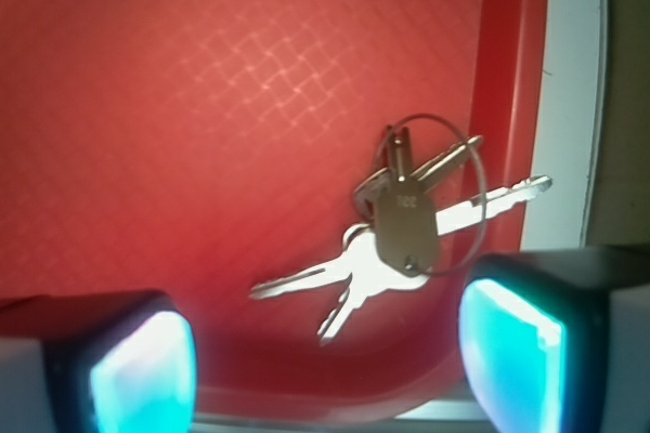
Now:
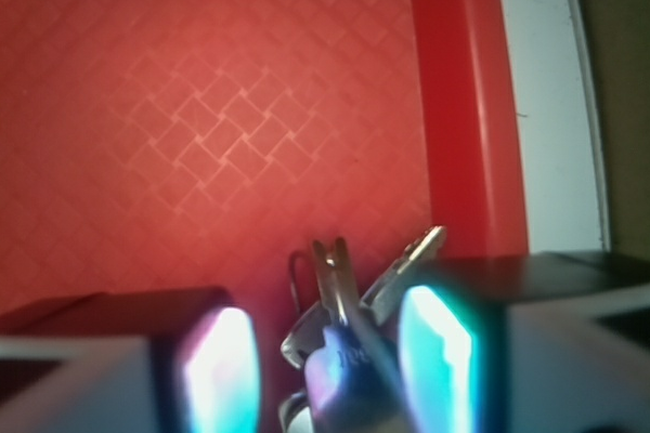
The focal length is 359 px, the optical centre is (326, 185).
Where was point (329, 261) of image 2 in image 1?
[397, 141]
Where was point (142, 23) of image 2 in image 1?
out of view
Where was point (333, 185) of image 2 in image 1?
[406, 92]
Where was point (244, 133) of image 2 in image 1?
[351, 44]
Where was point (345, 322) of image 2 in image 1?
[402, 181]
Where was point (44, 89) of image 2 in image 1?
out of view
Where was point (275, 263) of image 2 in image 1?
[358, 138]
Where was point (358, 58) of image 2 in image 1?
[438, 6]
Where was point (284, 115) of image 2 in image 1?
[381, 37]
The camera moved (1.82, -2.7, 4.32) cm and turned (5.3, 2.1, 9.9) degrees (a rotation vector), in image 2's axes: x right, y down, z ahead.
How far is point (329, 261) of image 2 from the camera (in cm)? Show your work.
Same point in image 1: (397, 141)
Lens distortion: small
With the camera's turn undone = (397, 141) rotated by (-5.3, -2.1, -9.9) degrees = (377, 164)
Parallax in y = 164 - 261 = -97 px
Pixels from centre = 164 - 185 = -21 px
Depth = (focal length * move down - pixels from centre * move ahead) / parallax = (359 * (-2.7) - (-21) * 4.32) / (-97) = (-969.3 - (-90.72)) / (-97) = -878.58 / (-97) = 9.1 cm
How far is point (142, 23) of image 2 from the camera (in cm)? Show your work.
Same point in image 1: out of view, so can't triangulate
Depth ≈ 9.3 cm
